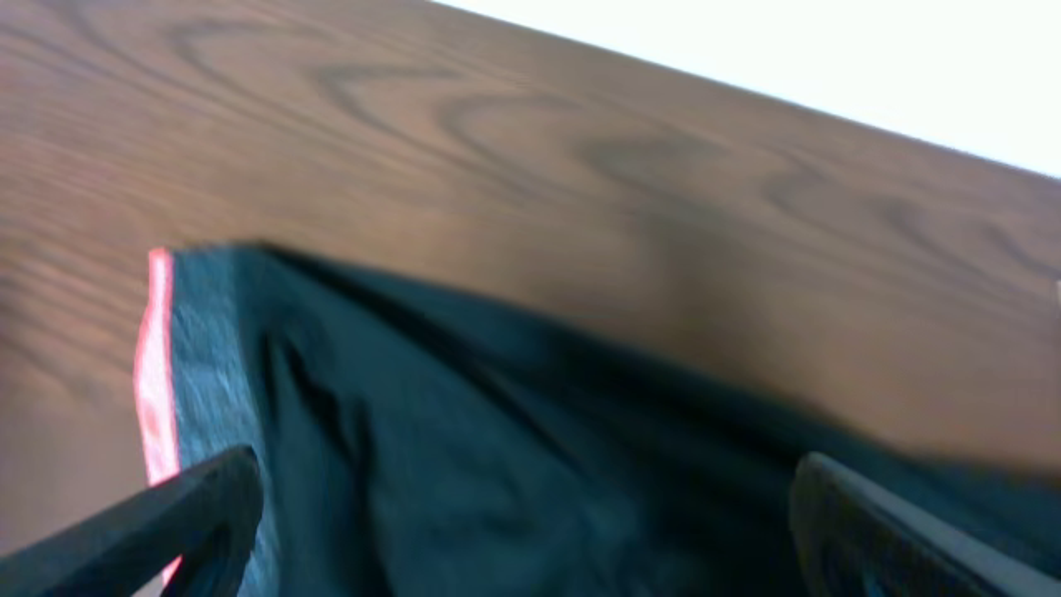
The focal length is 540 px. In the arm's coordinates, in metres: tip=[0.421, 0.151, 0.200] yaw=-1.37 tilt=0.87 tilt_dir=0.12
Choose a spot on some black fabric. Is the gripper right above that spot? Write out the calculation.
Black fabric: pixel (506, 461)
Going straight down, the gripper lands at: (490, 527)
Error right in the image ≈ 0.007 m
Error up in the image ≈ 0.033 m
Image right, in the arm's axes = (cos(yaw), sin(yaw)) = (cos(-1.37), sin(-1.37)) = (0.199, -0.980)
Image up, in the arm's axes = (-sin(yaw), cos(yaw)) = (0.980, 0.199)
Move = error right × image right + error up × image up = 0.007 × (0.199, -0.980) + 0.033 × (0.980, 0.199) = (0.034, 0.000) m
New position = tip + move = (0.421, 0.151) + (0.034, 0.000) = (0.455, 0.151) m
Length of the move = √(0.034² + 0.000²) = 0.034 m
Lined up (within 0.02 m)? 0.034 ≥ 0.02, so no
